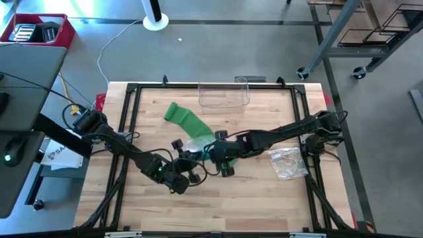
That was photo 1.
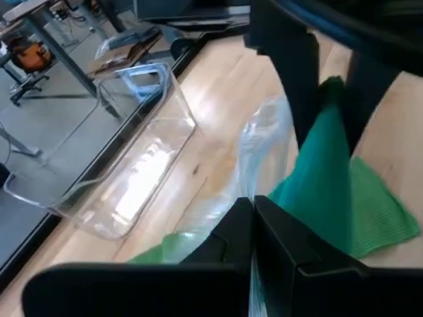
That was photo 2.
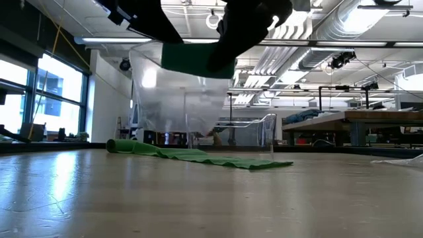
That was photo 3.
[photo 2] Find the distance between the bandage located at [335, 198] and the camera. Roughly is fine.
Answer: ~11 cm.
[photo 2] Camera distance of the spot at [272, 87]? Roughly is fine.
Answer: ~45 cm.
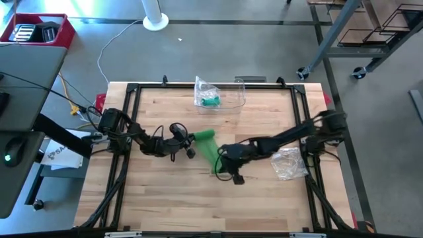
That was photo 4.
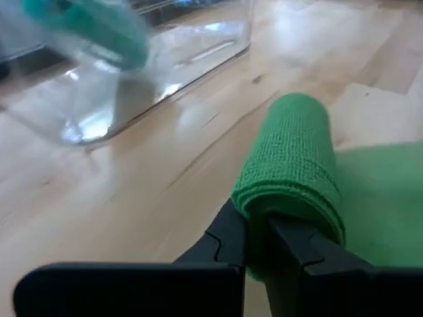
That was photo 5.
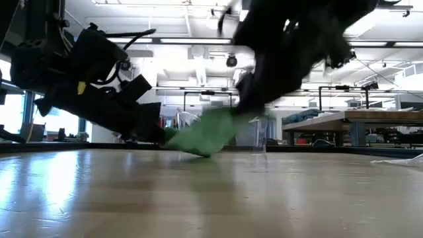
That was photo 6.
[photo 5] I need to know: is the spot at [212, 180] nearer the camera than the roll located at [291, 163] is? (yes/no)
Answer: No.
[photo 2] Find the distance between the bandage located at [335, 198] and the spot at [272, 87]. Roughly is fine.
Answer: ~37 cm.
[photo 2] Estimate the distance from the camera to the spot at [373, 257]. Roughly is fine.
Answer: ~23 cm.
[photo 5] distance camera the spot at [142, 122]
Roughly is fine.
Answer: ~23 cm.
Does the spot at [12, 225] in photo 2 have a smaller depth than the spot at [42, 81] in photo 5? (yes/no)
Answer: No.
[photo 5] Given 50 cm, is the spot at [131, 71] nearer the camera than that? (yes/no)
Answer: Yes.
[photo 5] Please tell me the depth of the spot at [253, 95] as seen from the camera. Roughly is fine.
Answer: ~25 cm.
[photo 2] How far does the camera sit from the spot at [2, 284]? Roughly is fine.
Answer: ~42 cm.
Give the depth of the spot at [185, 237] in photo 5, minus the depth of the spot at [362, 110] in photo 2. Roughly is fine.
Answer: 3 cm.
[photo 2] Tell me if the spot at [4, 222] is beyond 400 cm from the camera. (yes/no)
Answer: No.
